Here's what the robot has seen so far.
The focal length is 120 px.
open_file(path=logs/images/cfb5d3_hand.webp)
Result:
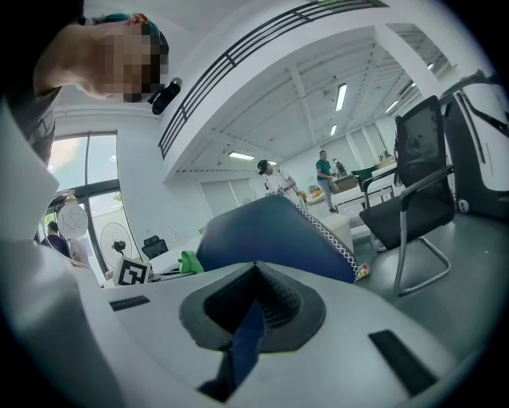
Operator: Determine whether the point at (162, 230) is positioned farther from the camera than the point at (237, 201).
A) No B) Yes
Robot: A) No
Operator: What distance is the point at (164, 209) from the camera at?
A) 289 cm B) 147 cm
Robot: A) 289 cm
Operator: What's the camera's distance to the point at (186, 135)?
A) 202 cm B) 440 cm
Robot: A) 202 cm
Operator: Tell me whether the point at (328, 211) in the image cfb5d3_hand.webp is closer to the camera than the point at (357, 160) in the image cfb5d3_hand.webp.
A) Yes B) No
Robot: A) Yes
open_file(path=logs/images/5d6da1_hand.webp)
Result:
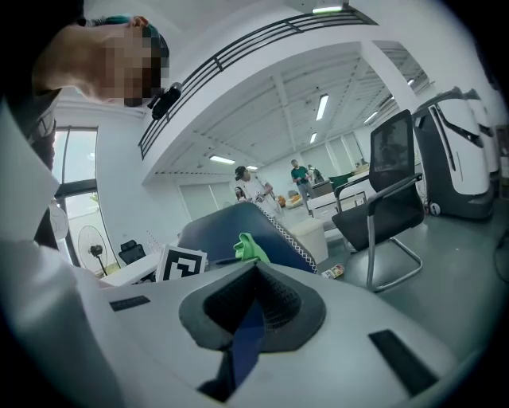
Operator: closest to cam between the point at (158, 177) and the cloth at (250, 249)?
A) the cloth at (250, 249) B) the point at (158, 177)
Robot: A) the cloth at (250, 249)
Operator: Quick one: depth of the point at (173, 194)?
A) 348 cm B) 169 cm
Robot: A) 348 cm
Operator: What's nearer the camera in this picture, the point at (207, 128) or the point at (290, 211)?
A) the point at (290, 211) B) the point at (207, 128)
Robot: B) the point at (207, 128)
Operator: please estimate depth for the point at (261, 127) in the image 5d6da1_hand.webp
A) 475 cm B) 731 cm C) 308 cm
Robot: C) 308 cm
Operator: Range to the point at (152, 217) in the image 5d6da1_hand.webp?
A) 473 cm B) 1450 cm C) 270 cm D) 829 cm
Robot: C) 270 cm
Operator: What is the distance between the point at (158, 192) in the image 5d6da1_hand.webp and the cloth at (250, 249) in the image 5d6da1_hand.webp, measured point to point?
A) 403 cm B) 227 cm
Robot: A) 403 cm
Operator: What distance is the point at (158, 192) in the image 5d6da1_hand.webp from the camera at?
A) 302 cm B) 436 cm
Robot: A) 302 cm
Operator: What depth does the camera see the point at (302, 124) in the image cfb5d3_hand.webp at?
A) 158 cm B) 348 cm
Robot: B) 348 cm
